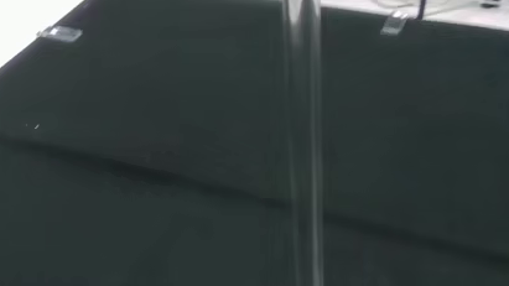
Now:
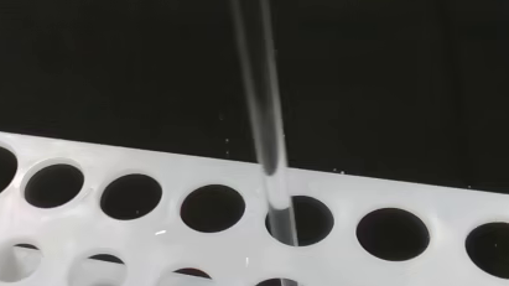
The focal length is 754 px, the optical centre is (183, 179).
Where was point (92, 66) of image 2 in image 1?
out of view
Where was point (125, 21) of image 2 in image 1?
out of view
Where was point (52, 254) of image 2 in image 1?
out of view
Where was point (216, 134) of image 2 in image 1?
out of view
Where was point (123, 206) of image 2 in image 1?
out of view
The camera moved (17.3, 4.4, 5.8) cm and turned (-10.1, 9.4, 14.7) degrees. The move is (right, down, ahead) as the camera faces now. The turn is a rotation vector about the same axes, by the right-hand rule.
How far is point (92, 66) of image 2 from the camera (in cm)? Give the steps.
In image 1: out of view, so can't triangulate
Depth: about 44.2 cm
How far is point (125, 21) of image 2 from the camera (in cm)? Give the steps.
In image 1: out of view, so can't triangulate
Depth: about 46.5 cm
